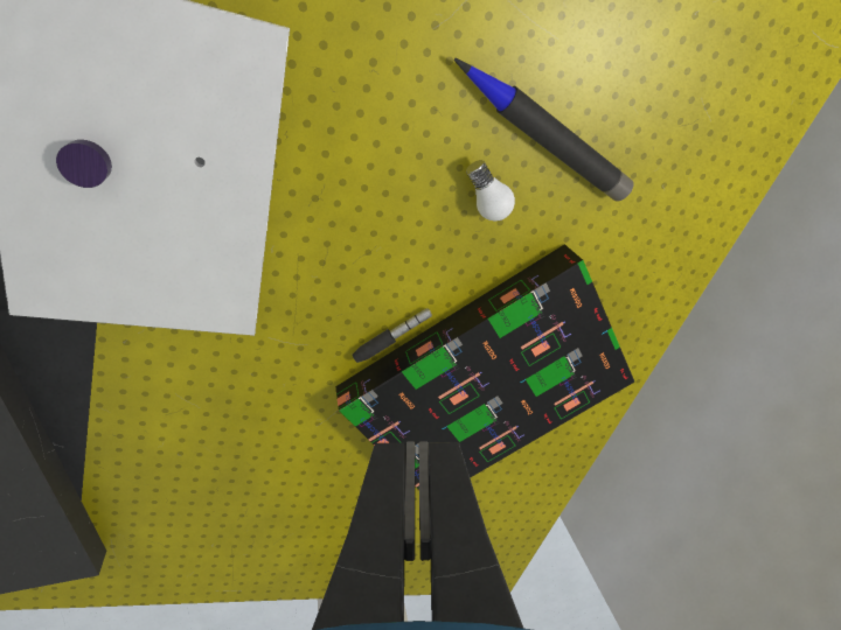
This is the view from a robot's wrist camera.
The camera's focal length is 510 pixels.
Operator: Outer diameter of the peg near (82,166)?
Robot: 2.0 cm
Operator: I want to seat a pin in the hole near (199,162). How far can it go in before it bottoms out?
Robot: 0.5 cm
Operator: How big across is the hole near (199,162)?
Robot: 0.5 cm
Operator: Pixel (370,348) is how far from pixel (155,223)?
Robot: 14.3 cm
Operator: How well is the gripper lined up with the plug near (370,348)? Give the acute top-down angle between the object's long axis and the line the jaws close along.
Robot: 30 degrees
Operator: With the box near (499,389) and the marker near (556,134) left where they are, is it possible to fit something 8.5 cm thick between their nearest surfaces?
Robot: No
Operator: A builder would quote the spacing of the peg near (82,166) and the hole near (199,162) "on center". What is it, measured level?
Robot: 4.9 cm
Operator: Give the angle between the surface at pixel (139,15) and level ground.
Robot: 0 degrees
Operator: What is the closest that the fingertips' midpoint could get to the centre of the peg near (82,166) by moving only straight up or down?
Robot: 11.4 cm
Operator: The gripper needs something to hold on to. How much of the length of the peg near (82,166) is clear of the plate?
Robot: 0.7 cm
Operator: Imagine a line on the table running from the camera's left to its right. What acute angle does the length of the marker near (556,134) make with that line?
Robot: 34 degrees
